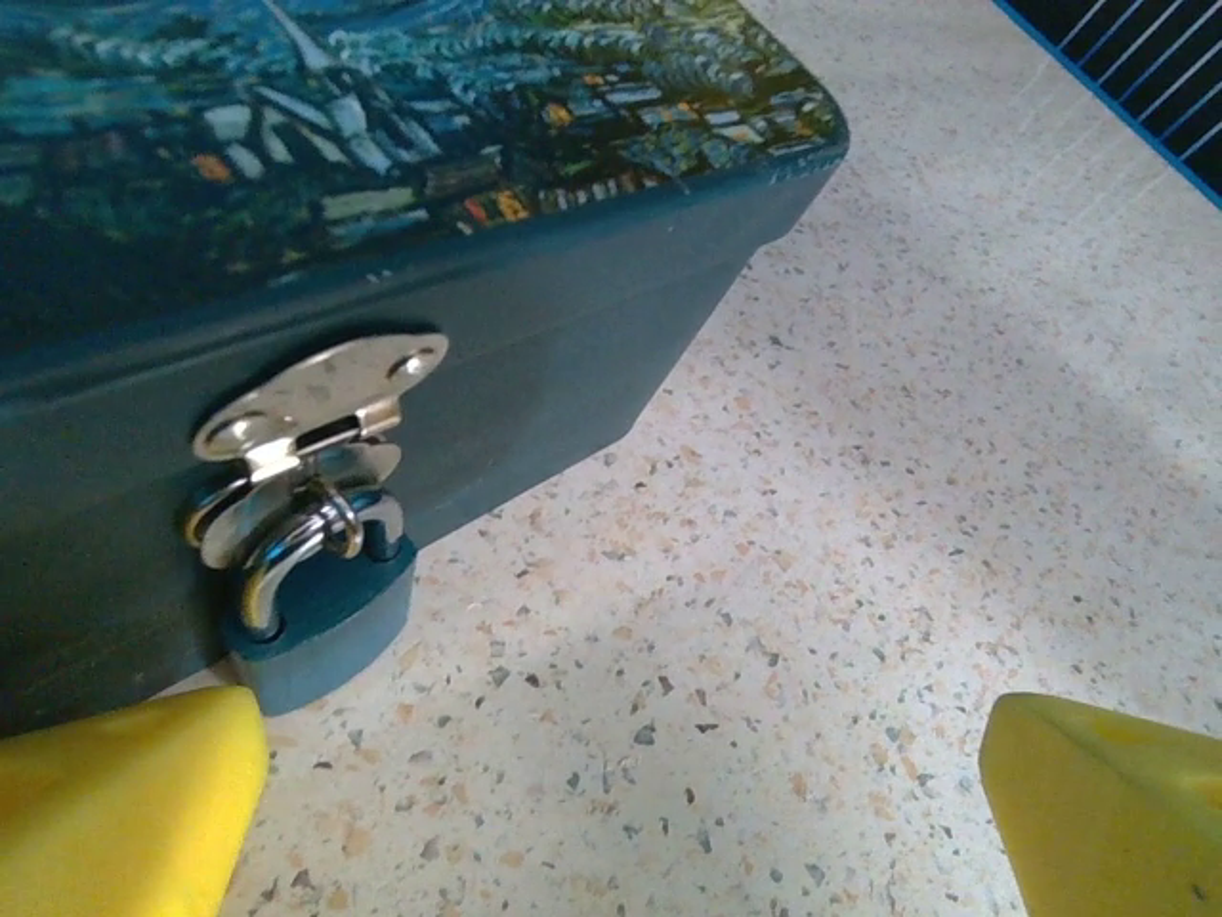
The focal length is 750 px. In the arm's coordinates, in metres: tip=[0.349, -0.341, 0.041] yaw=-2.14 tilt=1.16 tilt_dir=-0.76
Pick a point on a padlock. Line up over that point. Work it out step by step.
Padlock: at (321, 608)
Spot straight below the gripper: (548, 781)
Gap right in the picture ≈ -0.038 m
Gap up in the picture ≈ 0.010 m
Picture right, in the arm's axes = (cos(yaw), sin(yaw)) = (cos(-2.14), sin(-2.14)) = (-0.539, -0.842)
Picture up, in the arm's axes = (-sin(yaw), cos(yaw)) = (0.842, -0.539)
Move = gap right × picture right + gap up × picture up = -0.038 × (-0.539, -0.842) + 0.010 × (0.842, -0.539) = (0.029, 0.027) m
Goal = tip + move = (0.349, -0.341) + (0.029, 0.027) = (0.378, -0.314) m
Length of the move = √(0.029² + 0.027²) = 0.040 m
Lined up before the move (within 0.02 m)? 0.040 ≥ 0.02, so no
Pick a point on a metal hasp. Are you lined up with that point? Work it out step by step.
Metal hasp: at (321, 388)
Spot straight below the gripper: (548, 781)
Gap right in the picture ≈ -0.042 m
Gap up in the picture ≈ 0.014 m
Picture right, in the arm's axes = (cos(yaw), sin(yaw)) = (cos(-2.14), sin(-2.14)) = (-0.539, -0.842)
Picture up, in the arm's axes = (-sin(yaw), cos(yaw)) = (0.842, -0.539)
Move = gap right × picture right + gap up × picture up = -0.042 × (-0.539, -0.842) + 0.014 × (0.842, -0.539) = (0.034, 0.028) m
Goal = tip + move = (0.349, -0.341) + (0.034, 0.028) = (0.383, -0.313) m
Length of the move = √(0.034² + 0.028²) = 0.044 m
Lined up (within 0.02 m)? 0.044 ≥ 0.02, so no
